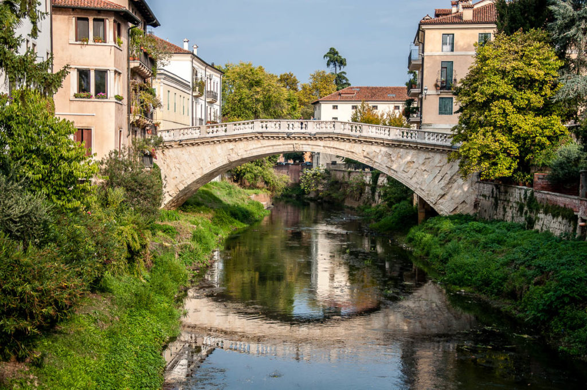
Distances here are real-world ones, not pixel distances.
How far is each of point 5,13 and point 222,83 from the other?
50.7 m

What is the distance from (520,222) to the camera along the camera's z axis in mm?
25750

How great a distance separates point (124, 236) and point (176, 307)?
10.4 feet

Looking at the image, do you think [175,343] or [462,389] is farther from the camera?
[175,343]

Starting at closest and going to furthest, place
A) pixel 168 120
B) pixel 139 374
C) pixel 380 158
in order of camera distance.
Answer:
pixel 139 374, pixel 380 158, pixel 168 120

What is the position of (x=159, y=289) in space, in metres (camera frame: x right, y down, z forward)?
(-4.51, 3.17, 20.75)

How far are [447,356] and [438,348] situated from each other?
67 centimetres

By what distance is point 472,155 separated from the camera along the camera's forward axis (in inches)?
1058

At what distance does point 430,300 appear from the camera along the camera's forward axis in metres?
23.1

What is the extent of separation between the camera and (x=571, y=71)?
92.6 feet

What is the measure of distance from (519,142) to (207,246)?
15.5 m

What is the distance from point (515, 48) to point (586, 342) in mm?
15102

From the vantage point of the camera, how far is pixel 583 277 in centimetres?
1709

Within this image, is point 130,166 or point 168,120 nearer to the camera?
point 130,166

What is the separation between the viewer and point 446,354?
17.1 metres

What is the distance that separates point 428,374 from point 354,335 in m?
3.79

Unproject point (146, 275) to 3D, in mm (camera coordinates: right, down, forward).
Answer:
(-4950, 2711, 20750)

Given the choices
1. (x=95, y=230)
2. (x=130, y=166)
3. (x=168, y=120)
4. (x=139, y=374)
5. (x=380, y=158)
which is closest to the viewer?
(x=139, y=374)

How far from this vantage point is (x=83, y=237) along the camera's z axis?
15.4 meters

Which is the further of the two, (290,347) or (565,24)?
(565,24)

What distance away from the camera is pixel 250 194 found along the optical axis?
174 ft

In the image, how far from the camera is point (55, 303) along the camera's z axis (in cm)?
1288

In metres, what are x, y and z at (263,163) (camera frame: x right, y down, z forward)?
(-2.72, -2.83, 55.75)
